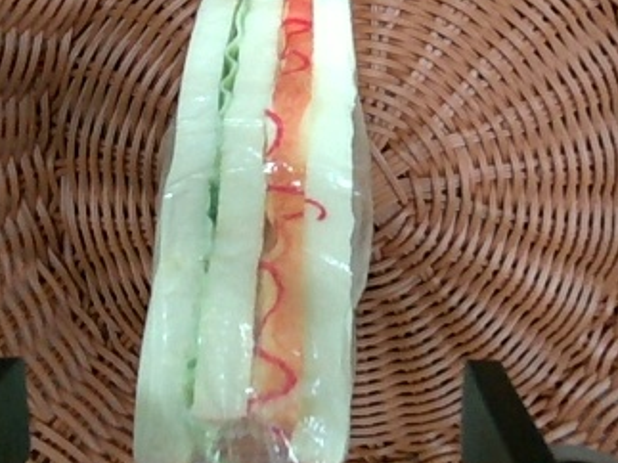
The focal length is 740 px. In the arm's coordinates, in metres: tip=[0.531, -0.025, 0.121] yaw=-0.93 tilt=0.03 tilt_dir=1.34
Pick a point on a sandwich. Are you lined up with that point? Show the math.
Sandwich: pixel (264, 220)
Going straight down, the gripper lands at: (251, 368)
Offset right in the image ≈ 0.002 m
Offset up in the image ≈ 0.028 m
Image right, in the arm's axes = (cos(yaw), sin(yaw)) = (cos(-0.93), sin(-0.93)) = (0.598, -0.802)
Image up, in the arm's axes = (-sin(yaw), cos(yaw)) = (0.802, 0.598)
Move = offset right · image right + offset up · image up = 0.002 · (0.598, -0.802) + 0.028 · (0.802, 0.598) = (0.024, 0.015) m
Target = tip + move = (0.531, -0.025) + (0.024, 0.015) = (0.555, -0.010) m
Distance to move = √(0.024² + 0.015²) = 0.028 m
Lined up (within 0.02 m)? 0.028 ≥ 0.02, so no
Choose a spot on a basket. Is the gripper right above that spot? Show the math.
Basket: pixel (607, 146)
Going straight down, the gripper lands at: (251, 368)
Offset right in the image ≈ 0.117 m
Offset up in the image ≈ 0.033 m
Image right, in the arm's axes = (cos(yaw), sin(yaw)) = (cos(-0.93), sin(-0.93)) = (0.598, -0.802)
Image up, in the arm's axes = (-sin(yaw), cos(yaw)) = (0.802, 0.598)
Move = offset right · image right + offset up · image up = 0.117 · (0.598, -0.802) + 0.033 · (0.802, 0.598) = (0.096, -0.074) m
Target = tip + move = (0.531, -0.025) + (0.096, -0.074) = (0.627, -0.099) m
Distance to move = √(0.096² + (-0.074)²) = 0.121 m
Lined up (within 0.02 m)? 0.121 ≥ 0.02, so no
